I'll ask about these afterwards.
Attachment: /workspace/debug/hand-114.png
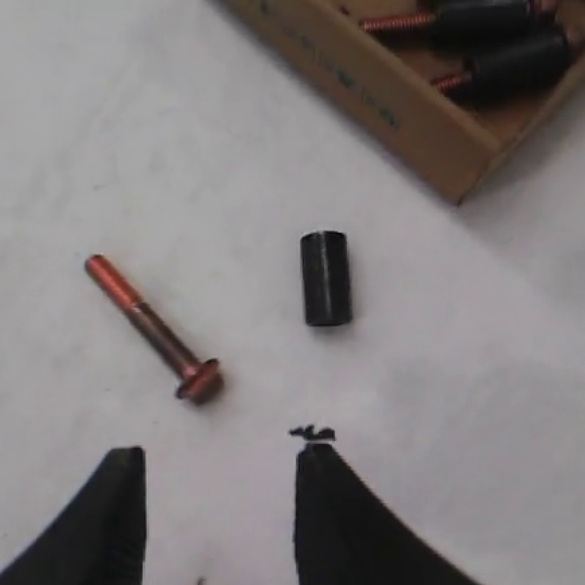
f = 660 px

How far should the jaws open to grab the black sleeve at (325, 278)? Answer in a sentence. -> Edge to edge, the black sleeve at (325, 278) spans 1.7 centimetres.
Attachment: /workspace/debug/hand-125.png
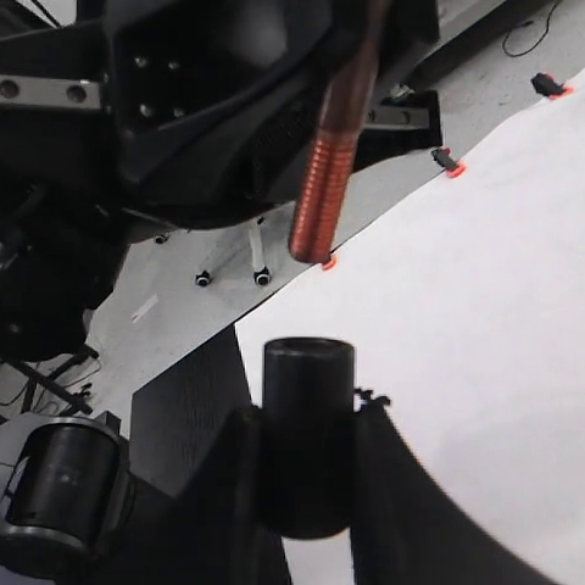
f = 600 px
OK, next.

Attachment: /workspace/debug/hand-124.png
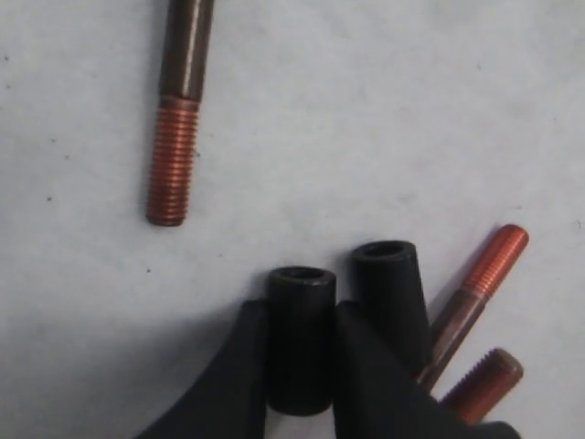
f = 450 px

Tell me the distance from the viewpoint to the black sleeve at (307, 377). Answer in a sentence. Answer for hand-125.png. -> The black sleeve at (307, 377) lies at roughly 10.4 centimetres from the camera.
